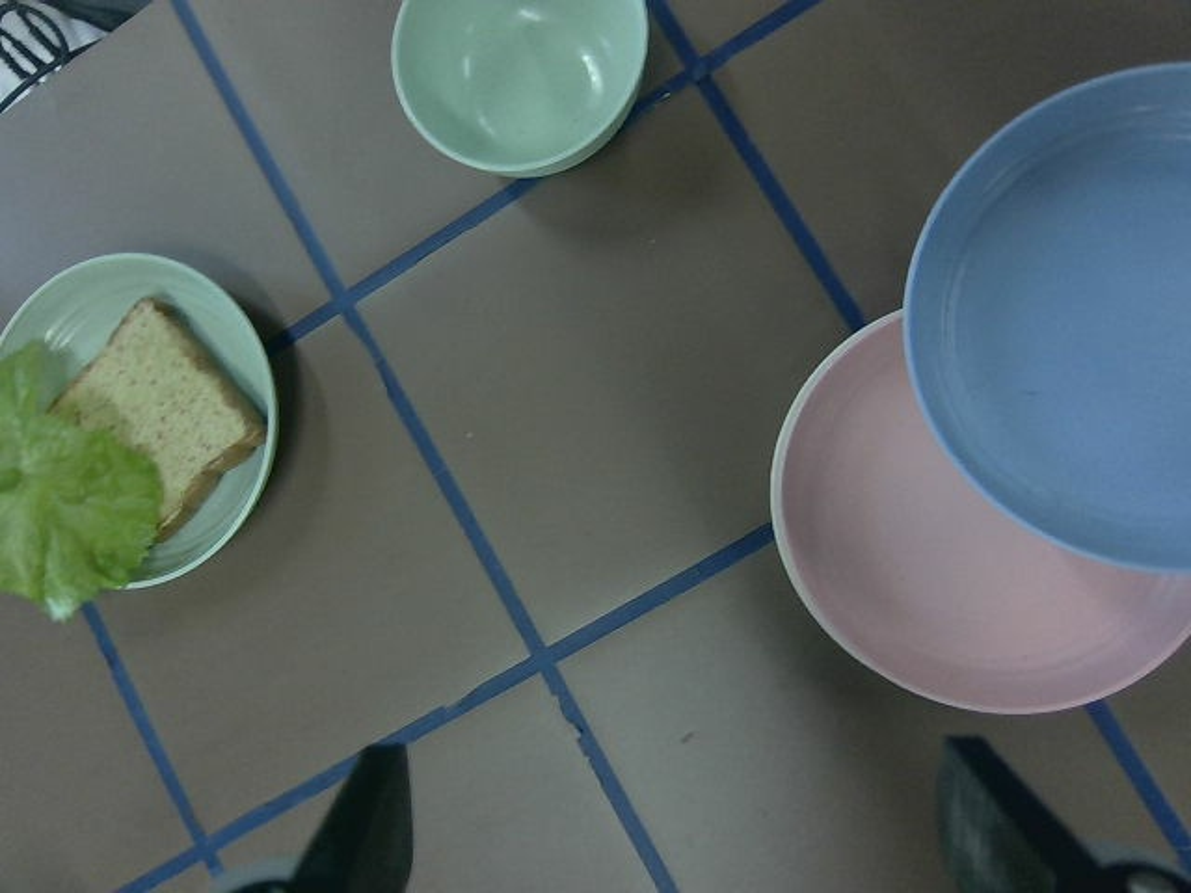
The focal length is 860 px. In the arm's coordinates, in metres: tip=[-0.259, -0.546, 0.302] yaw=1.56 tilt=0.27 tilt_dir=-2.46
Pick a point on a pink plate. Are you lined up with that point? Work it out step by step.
Pink plate: pixel (936, 590)
Spot straight below the gripper: (731, 608)
Gap right in the picture ≈ 0.105 m
Gap up in the picture ≈ 0.009 m
Picture right, in the arm's axes = (cos(yaw), sin(yaw)) = (cos(1.56), sin(1.56)) = (0.011, 1.000)
Picture up, in the arm's axes = (-sin(yaw), cos(yaw)) = (-1.000, 0.011)
Move = gap right × picture right + gap up × picture up = 0.105 × (0.011, 1.000) + 0.009 × (-1.000, 0.011) = (-0.008, 0.105) m
New position = tip + move = (-0.259, -0.546) + (-0.008, 0.105) = (-0.267, -0.441) m
Length of the move = √((-0.008)² + 0.105²) = 0.105 m
Lined up (within 0.02 m)? 0.105 ≥ 0.02, so no
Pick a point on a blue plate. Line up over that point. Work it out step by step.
Blue plate: pixel (1048, 289)
Spot straight below the gripper: (731, 608)
Gap right in the picture ≈ 0.138 m
Gap up in the picture ≈ 0.138 m
Picture right, in the arm's axes = (cos(yaw), sin(yaw)) = (cos(1.56), sin(1.56)) = (0.011, 1.000)
Picture up, in the arm's axes = (-sin(yaw), cos(yaw)) = (-1.000, 0.011)
Move = gap right × picture right + gap up × picture up = 0.138 × (0.011, 1.000) + 0.138 × (-1.000, 0.011) = (-0.136, 0.140) m
New position = tip + move = (-0.259, -0.546) + (-0.136, 0.140) = (-0.395, -0.406) m
Length of the move = √((-0.136)² + 0.140²) = 0.195 m
Lined up before the move (within 0.02 m)? 0.195 ≥ 0.02, so no
